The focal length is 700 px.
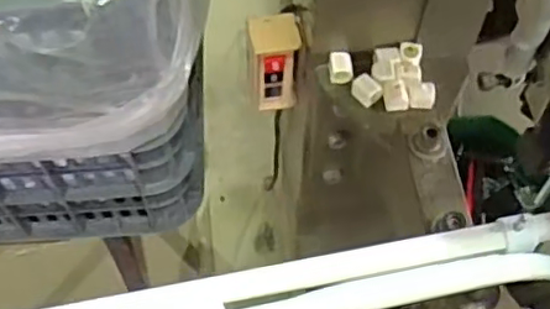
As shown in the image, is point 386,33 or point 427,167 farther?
point 386,33

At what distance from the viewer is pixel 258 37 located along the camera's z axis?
2.294 feet

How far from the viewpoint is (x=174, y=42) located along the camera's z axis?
1.879 feet

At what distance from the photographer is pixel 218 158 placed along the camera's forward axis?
1.728m

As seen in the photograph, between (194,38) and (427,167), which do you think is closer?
(427,167)

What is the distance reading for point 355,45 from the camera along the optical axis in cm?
66.2

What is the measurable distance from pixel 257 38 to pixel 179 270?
936 mm

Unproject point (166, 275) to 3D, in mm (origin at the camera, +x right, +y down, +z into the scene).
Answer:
(-229, 256, 1527)

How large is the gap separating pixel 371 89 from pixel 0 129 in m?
0.314

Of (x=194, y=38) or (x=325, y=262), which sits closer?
(x=325, y=262)

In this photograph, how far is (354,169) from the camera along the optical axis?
0.803 m

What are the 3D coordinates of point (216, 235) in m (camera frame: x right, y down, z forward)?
(-0.119, 0.167, 1.476)

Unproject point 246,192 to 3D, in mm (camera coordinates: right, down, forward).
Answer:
(-59, 80, 1512)

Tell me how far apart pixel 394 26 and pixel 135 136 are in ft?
0.842

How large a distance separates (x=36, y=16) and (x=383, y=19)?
1.020ft

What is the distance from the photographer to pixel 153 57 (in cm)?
53.8

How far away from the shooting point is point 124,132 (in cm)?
59.9

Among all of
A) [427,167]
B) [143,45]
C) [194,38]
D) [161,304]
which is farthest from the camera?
[194,38]

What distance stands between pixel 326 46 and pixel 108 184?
26.9cm

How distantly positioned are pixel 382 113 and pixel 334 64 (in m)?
0.064

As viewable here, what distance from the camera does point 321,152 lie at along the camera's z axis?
780 millimetres

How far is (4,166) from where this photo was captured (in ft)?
2.271

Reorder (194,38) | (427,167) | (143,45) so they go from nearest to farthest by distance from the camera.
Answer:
(143,45)
(427,167)
(194,38)
